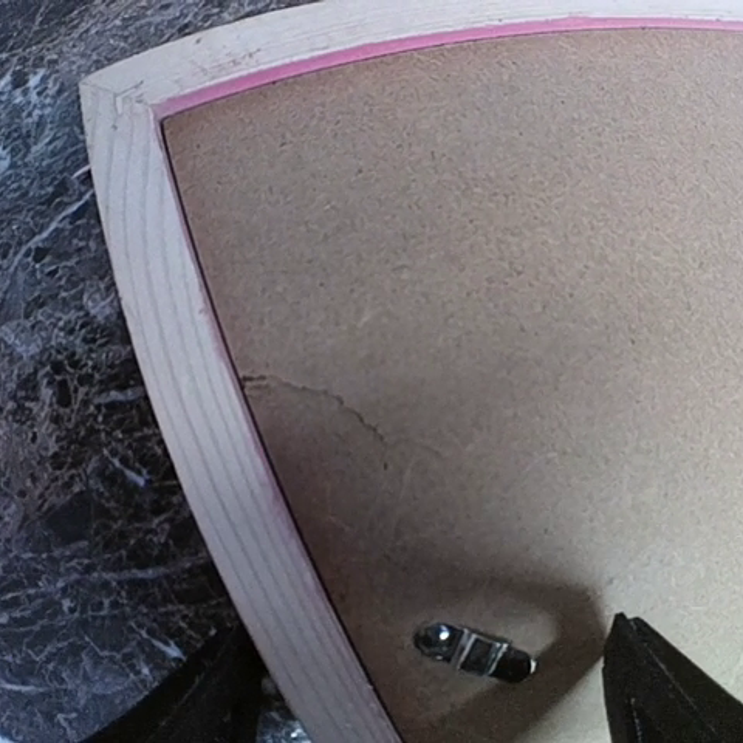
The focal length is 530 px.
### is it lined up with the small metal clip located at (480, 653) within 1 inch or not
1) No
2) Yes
2) Yes

